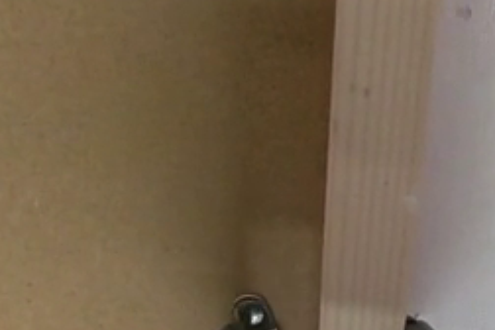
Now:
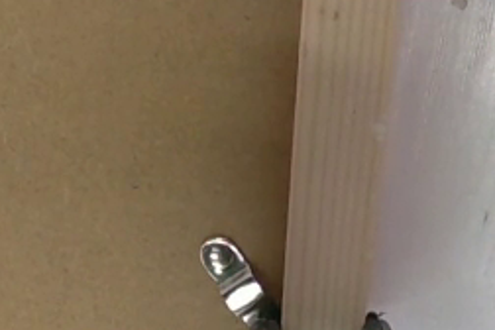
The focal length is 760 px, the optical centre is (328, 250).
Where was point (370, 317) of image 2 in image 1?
moved
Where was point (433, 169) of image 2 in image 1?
[449, 183]
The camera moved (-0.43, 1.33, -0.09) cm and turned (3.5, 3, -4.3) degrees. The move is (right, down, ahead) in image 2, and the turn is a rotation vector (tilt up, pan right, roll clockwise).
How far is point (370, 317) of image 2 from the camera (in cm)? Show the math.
Same point in image 1: it moved, so can't triangulate
Depth by eye ≈ 14.7 cm
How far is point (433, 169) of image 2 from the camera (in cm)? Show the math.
Same point in image 1: (449, 183)
Lens distortion: small
Without the rotation = (449, 183) rotated by (-3.5, -3, 4.3) degrees = (411, 238)
Parallax in y = 238 - 169 = 69 px
Pixels from centre = 238 - 250 = -12 px
Depth = (focal length × move down - pixels from centre × move ahead) / parallax = (760 × 1.33 - (-12) × (-0.09)) / 69 = (1010.8 - 1.08) / 69 = 1009.72 / 69 = 14.6 cm
